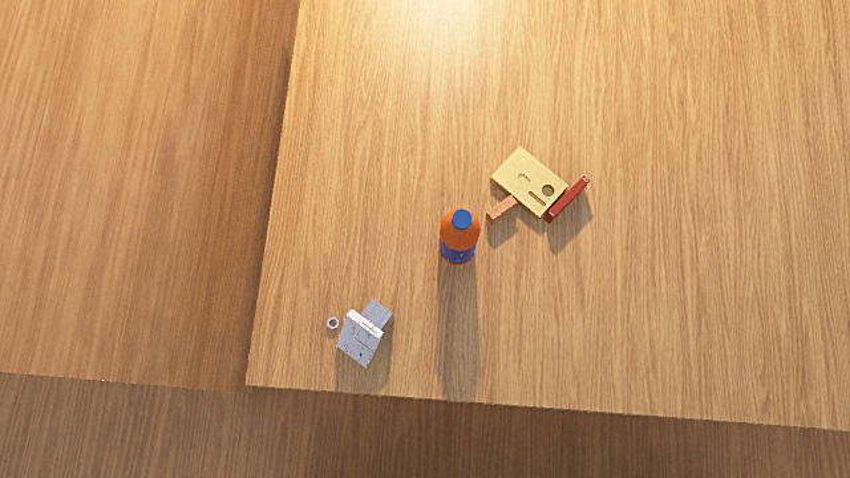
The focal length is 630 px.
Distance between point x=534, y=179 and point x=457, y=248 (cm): 22.7
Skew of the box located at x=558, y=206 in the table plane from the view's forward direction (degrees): 46
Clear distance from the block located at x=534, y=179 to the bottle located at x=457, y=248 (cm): 10.1
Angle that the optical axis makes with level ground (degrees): 75
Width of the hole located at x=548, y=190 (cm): 2.3
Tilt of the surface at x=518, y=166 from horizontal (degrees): 1
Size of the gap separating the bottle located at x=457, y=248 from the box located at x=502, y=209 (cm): 4.2
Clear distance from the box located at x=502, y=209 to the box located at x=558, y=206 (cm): 5.3
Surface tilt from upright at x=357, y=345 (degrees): 27
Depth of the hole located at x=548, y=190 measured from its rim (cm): 1.5
